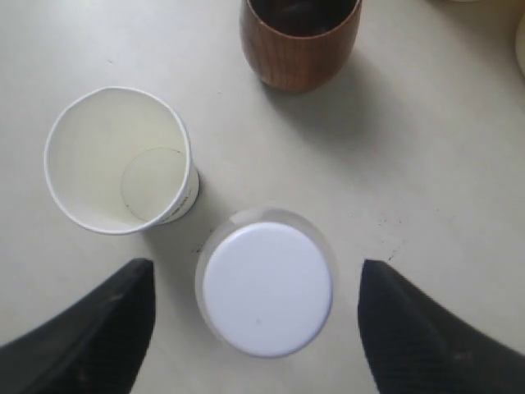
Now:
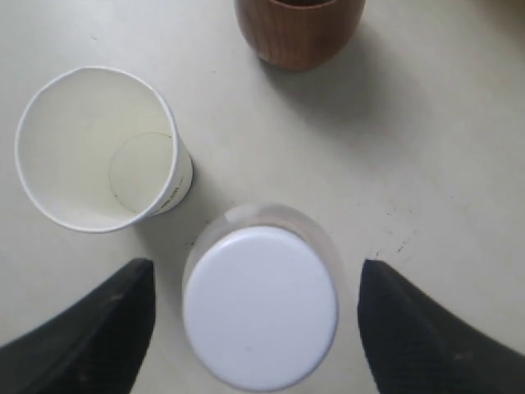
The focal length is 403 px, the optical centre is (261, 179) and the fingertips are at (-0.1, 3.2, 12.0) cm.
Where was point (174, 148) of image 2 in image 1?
[187, 160]
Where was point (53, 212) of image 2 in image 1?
[74, 213]
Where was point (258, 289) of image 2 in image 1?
[265, 272]
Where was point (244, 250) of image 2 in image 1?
[254, 239]
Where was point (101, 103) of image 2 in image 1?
[120, 119]
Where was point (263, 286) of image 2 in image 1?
[269, 270]
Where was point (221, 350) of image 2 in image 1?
[234, 322]
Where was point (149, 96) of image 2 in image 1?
[166, 114]
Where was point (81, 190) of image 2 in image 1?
[97, 197]
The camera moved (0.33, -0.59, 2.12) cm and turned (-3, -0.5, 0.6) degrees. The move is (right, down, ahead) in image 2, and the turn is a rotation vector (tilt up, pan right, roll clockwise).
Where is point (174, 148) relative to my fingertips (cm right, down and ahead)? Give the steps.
Same point in image 1: (187, 160)
Lens distortion: small
Without the rotation = (187, 160) rotated by (3, 0.5, -0.6) degrees = (190, 140)
Shift in x = 190 - 174 = 16 px
Pixels from centre = 190 - 261 = -71 px
Depth = (focal length * move right - pixels from centre * move ahead) / shift = (403 * 0.33 - (-71) * 2.12) / 16 = (132.99 - (-150.52)) / 16 = 283.51 / 16 = 17.7 cm
Right of the camera = (x - centre x) * depth / focal length = (174 - 261) * 17.7 / 403 = -3.8 cm
Down from the camera = (y - centre y) * depth / focal length = (148 - 179) * 17.7 / 403 = -1.4 cm
From the fingertips = (right, down, depth) - fingertips = (-3.8, -1.4, 17.7) - (-0.1, 3.2, 12.0) = (-3.7, -4.6, 5.7) cm
Would the fingertips close on that exact spot? no
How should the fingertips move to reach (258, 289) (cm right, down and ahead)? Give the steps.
Same point in image 1: (265, 272)
Lens distortion: small
Without the rotation = (265, 272) rotated by (3, 0.5, -0.6) degrees = (269, 250)
Shift in y = 250 - 289 = -39 px
Pixels from centre = 250 - 179 = 71 px
Depth = (focal length * move down - pixels from centre * move ahead) / shift = (403 * (-0.59) - 71 * 2.12) / (-39) = (-237.77 - 150.52) / (-39) = -388.29 / (-39) = 10.0 cm
Right of the camera = (x - centre x) * depth / focal length = (258 - 261) * 10.0 / 403 = -0.1 cm
Down from the camera = (y - centre y) * depth / focal length = (289 - 179) * 10.0 / 403 = 2.7 cm
From the fingertips = (right, down, depth) - fingertips = (-0.1, 2.7, 10.0) - (-0.1, 3.2, 12.0) = (0.0, -0.5, -2.0) cm
Would the fingertips close on that exact spot? maybe
